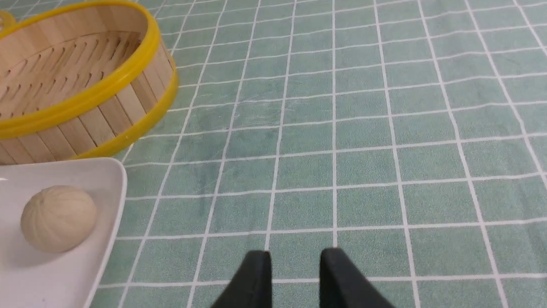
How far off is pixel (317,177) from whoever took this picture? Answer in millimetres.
357 millimetres.
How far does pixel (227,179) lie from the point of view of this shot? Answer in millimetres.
376 millimetres.
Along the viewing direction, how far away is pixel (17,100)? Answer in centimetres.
48 centimetres.
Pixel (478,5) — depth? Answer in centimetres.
49 centimetres.
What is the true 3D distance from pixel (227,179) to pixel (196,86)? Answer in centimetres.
15 centimetres.
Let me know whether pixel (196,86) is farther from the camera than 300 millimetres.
Yes.
